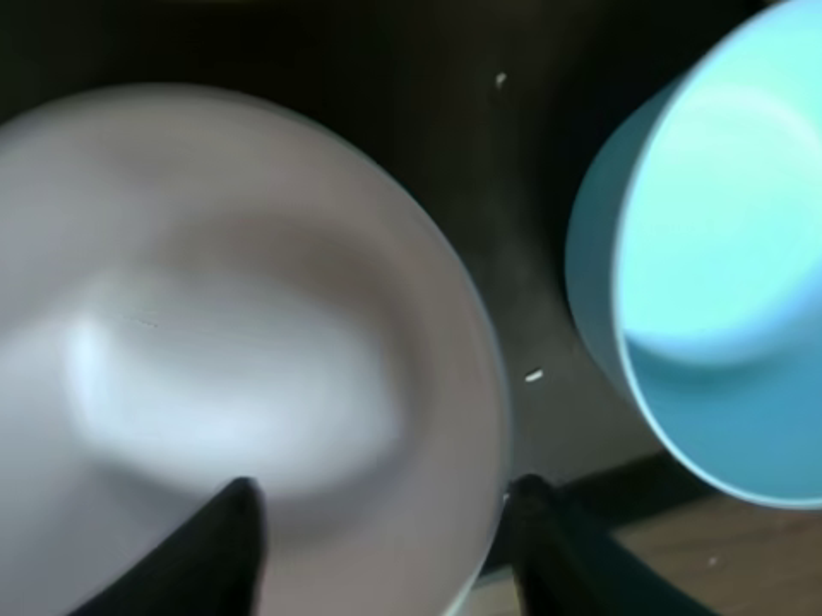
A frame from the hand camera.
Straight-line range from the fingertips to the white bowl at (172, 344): 9.1 cm.
